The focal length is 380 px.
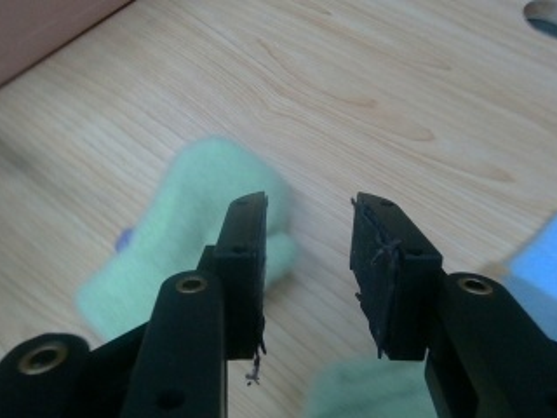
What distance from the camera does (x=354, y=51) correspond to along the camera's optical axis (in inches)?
10.65

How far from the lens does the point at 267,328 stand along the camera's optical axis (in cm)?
17.9

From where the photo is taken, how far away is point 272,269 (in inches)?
6.68

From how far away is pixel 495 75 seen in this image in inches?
10.32

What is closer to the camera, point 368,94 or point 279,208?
point 279,208

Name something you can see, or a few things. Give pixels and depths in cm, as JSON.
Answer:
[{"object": "blurry mitten", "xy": [192, 235], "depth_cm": 18.0}]

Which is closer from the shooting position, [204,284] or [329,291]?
[204,284]

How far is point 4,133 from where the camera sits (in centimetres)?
22.7

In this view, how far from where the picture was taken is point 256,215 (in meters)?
0.092

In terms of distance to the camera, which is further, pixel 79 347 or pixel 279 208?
pixel 279 208

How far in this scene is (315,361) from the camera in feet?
0.565

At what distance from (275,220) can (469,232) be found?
10.7 centimetres

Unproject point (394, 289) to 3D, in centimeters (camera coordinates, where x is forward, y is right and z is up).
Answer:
(7.5, 2.3, -1.6)

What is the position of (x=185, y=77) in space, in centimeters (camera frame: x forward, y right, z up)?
(25.4, -6.3, 8.9)

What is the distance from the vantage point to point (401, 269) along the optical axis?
0.073 m

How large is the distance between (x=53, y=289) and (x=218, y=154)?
106 millimetres

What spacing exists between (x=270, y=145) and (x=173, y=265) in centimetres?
9.6

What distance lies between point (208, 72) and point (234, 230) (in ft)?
0.659
